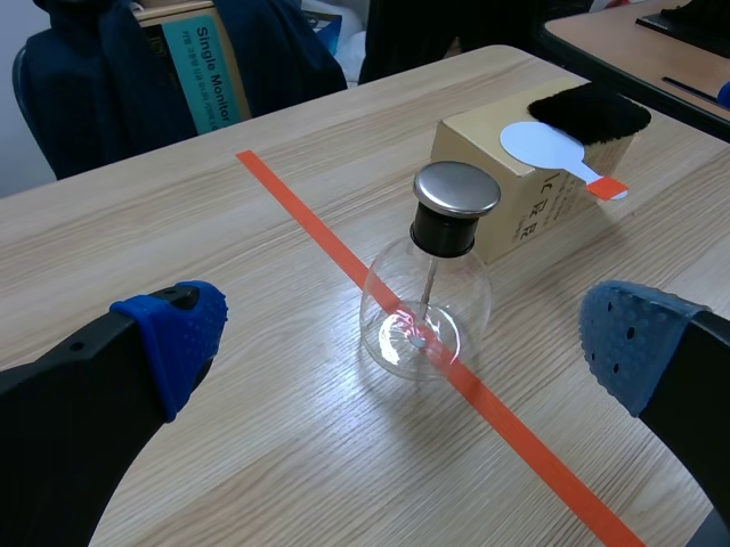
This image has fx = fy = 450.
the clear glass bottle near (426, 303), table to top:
152 millimeters
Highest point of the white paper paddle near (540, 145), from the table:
104 millimeters
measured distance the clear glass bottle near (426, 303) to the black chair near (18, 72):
565 millimeters
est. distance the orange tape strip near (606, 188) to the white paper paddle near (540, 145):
68 millimeters
